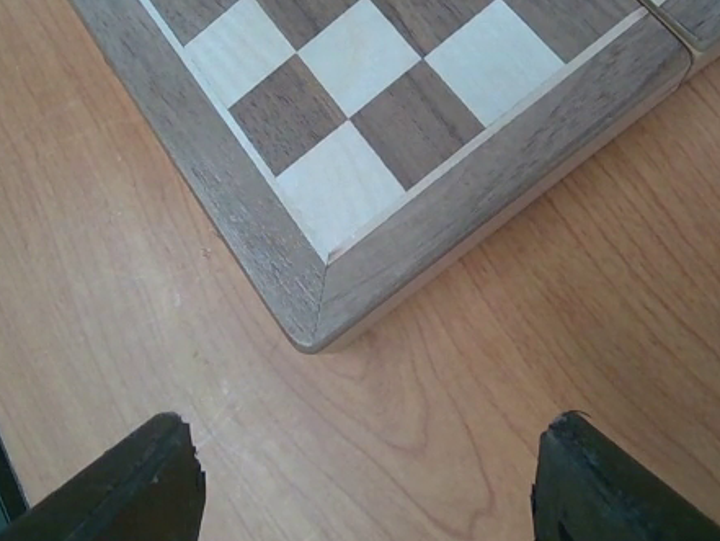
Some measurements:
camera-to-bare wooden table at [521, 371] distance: 0.202 meters
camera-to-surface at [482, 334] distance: 0.206 meters
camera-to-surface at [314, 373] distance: 0.218 meters
